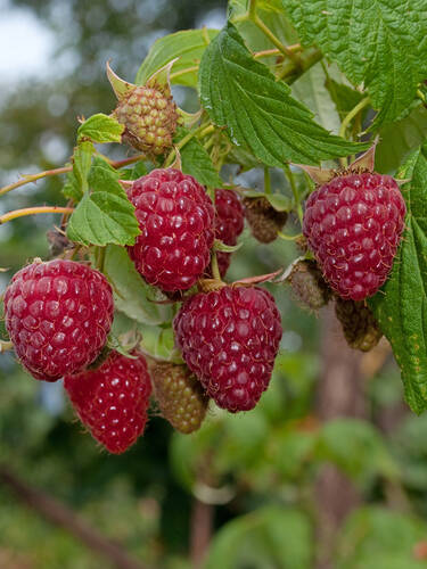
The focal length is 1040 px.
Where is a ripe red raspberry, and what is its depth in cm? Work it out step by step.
Position in the image: (355, 231)
Opposite edges: (351, 297), (360, 173)
Span in the image = √((360 − 351)² + (297 − 173)²) = 124 px
Real span ≈ 2.5 cm
Depth = focal length × real span ÷ span in the image = 1040 × 2.5 ÷ 124 = 21.0 cm
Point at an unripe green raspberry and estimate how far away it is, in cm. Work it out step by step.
Position in the image: (148, 118)
Opposite edges: (137, 87), (158, 154)
Span in the image = √((158 − 137)² + (154 − 87)²) = 70 px
Real span ≈ 1.4 cm
Depth = focal length × real span ÷ span in the image = 1040 × 1.4 ÷ 70 = 20.8 cm
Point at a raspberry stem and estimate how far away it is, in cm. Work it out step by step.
Position in the image: (294, 192)
Opposite edges: (286, 164), (302, 225)
Span in the image = √((302 − 286)² + (225 − 164)²) = 63 px
Real span ≈ 1.4 cm
Depth = focal length × real span ÷ span in the image = 1040 × 1.4 ÷ 63 = 23.1 cm
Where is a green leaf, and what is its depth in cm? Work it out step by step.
Position in the image: (261, 107)
Opposite edges: (203, 56), (321, 159)
Span in the image = √((321 − 203)² + (159 − 56)²) = 157 px
Real span ≈ 3.1 cm
Depth = focal length × real span ÷ span in the image = 1040 × 3.1 ÷ 157 = 20.5 cm
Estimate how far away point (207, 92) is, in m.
0.205
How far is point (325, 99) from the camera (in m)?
0.244
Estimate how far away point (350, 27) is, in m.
0.197
